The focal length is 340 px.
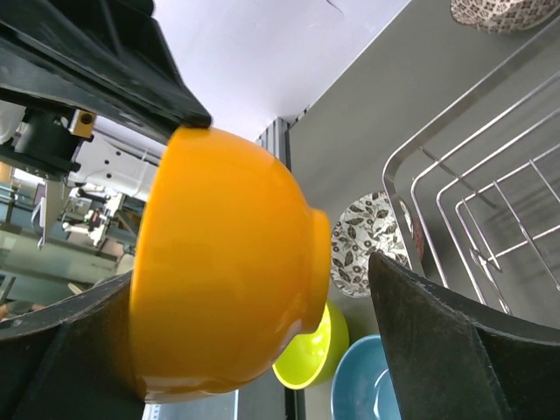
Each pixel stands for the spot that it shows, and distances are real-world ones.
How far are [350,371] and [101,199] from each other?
10.697ft

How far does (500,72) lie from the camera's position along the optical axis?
0.24 m

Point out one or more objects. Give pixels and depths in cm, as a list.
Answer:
- orange bowl (219, 297): 9.6 cm

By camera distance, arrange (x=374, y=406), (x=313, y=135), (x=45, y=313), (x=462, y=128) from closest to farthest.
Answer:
(x=45, y=313) < (x=374, y=406) < (x=462, y=128) < (x=313, y=135)

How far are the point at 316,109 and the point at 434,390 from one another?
646mm

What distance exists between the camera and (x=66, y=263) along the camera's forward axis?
523.9cm

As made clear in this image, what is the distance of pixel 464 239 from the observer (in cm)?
33.3

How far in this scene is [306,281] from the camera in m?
0.11

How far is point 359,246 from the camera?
414 millimetres

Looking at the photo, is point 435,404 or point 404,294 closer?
point 435,404

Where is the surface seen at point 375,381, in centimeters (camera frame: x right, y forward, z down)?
(9.7, 34.6, 17.2)

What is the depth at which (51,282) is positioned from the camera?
5.09 meters

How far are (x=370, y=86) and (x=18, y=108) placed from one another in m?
0.48

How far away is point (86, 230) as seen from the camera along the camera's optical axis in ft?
11.03

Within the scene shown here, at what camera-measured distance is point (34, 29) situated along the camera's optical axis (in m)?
0.11

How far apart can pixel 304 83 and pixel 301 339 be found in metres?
0.55

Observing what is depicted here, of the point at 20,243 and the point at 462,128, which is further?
the point at 20,243

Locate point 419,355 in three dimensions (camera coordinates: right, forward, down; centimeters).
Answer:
(4.0, 9.7, 4.1)
